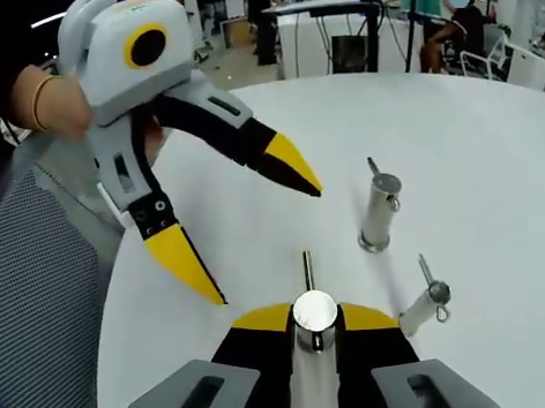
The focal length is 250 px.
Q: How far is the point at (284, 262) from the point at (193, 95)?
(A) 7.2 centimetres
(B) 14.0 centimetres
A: (B)
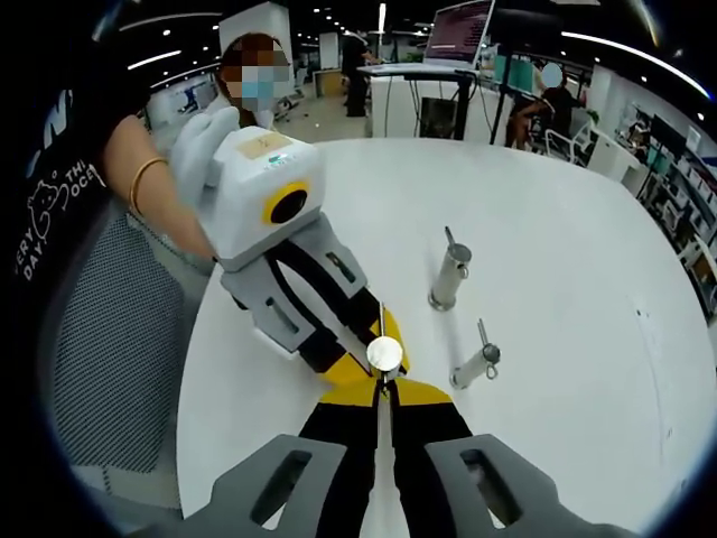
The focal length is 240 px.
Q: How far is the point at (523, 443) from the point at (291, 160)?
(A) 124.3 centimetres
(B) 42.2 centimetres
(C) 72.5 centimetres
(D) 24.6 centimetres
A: (D)
